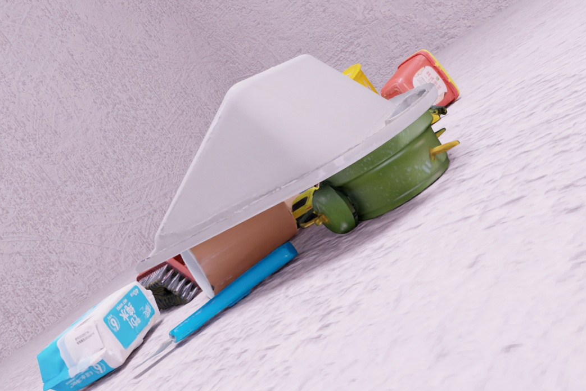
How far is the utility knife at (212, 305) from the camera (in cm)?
48.0
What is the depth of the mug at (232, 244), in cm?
58.2
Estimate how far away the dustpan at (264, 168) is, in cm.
48.7
